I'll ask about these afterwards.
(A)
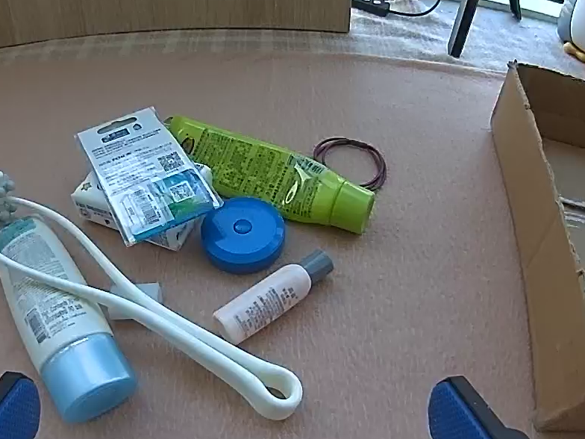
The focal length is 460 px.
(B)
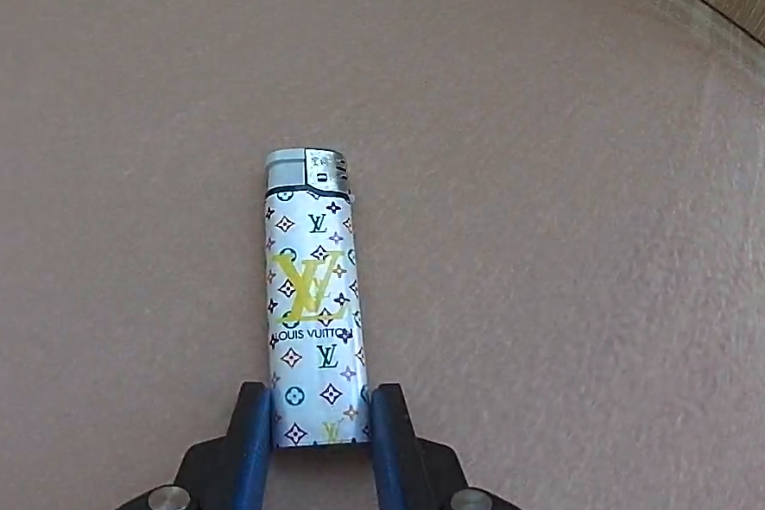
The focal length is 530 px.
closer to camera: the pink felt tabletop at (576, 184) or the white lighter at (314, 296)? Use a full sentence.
Weighing the pink felt tabletop at (576, 184) against the white lighter at (314, 296) for camera distance, the nearer is the white lighter.
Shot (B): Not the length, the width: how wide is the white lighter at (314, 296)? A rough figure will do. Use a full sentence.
Width-wise, the white lighter at (314, 296) comes in at 22 mm.
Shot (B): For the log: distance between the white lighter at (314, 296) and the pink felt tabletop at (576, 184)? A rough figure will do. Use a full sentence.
The estimated distance from the pink felt tabletop at (576, 184) to the white lighter at (314, 296) is 96 mm.
